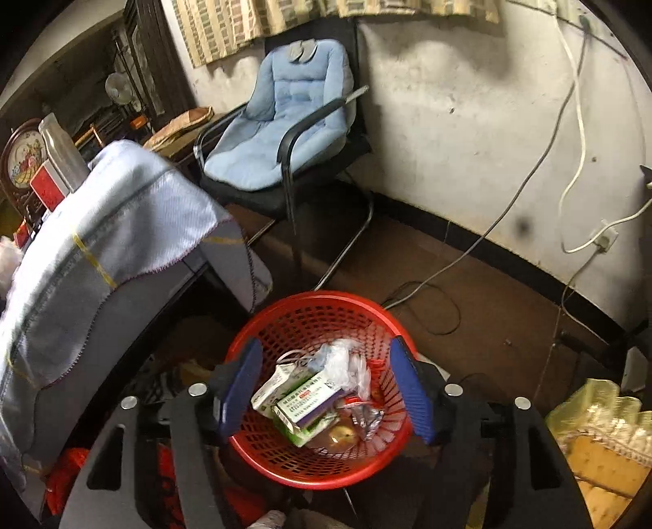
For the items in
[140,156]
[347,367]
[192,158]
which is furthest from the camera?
[192,158]

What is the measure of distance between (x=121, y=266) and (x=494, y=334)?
0.989 meters

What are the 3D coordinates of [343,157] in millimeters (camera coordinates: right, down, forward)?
(48, -370, 720)

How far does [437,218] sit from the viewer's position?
92.9 cm

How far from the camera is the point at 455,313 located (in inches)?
31.99

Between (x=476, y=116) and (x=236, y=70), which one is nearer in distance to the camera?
(x=476, y=116)

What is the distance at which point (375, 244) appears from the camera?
3.402ft

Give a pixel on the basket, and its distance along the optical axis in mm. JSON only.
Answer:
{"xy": [285, 468], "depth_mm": 196}

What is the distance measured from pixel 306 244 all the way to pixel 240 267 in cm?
88.2

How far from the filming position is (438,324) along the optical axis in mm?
805

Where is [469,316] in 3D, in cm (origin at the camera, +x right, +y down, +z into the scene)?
(51.2, 14.6, 79.5)

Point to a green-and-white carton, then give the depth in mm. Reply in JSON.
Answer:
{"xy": [306, 403], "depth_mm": 254}

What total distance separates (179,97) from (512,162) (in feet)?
6.723

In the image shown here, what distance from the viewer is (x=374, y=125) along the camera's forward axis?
2.574 feet

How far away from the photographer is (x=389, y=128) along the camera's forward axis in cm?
76.0

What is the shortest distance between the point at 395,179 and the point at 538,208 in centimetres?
56.9

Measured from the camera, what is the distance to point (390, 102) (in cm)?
66.9

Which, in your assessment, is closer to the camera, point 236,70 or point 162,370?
point 162,370

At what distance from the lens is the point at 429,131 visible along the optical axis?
67.3 cm
